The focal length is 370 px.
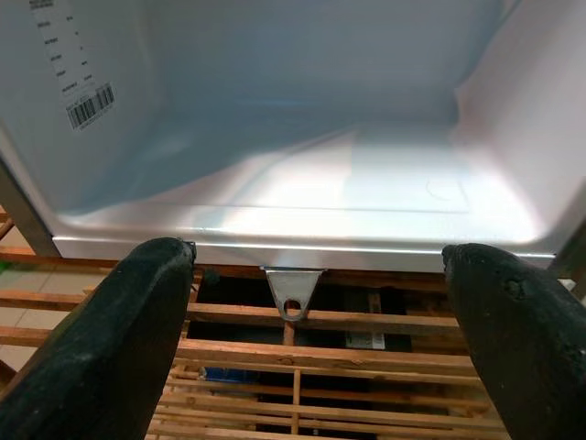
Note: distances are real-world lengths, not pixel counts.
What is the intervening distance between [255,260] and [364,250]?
8.2 centimetres

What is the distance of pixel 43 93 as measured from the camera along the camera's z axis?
242 millimetres

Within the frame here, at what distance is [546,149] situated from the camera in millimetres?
266

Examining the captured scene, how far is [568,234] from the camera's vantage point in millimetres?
247

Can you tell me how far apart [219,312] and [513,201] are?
0.24 m

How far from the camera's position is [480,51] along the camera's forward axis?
35.1 centimetres

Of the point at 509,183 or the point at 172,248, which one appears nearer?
the point at 172,248

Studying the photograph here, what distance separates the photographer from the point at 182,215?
285 millimetres

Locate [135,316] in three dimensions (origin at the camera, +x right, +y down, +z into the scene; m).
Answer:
(-0.027, 0.017, 0.063)

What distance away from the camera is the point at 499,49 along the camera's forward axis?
32.8cm

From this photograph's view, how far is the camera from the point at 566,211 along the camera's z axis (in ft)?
0.81

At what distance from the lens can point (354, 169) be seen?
32.6cm

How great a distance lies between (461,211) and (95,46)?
0.31m

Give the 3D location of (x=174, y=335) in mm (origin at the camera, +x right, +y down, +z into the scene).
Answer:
(-27, 27, 86)

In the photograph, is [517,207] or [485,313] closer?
[485,313]

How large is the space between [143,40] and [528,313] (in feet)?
1.27

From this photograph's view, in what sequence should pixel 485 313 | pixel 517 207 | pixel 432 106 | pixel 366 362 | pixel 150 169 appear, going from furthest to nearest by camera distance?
1. pixel 432 106
2. pixel 150 169
3. pixel 517 207
4. pixel 366 362
5. pixel 485 313

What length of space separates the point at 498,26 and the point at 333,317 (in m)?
0.29

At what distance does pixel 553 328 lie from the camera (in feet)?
0.20

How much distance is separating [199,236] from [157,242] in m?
0.19

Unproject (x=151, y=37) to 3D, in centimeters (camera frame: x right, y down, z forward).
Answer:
(-13.6, -17.3, 35.8)

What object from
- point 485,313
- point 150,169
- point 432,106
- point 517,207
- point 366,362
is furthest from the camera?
point 432,106

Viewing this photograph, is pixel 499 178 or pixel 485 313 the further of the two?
pixel 499 178
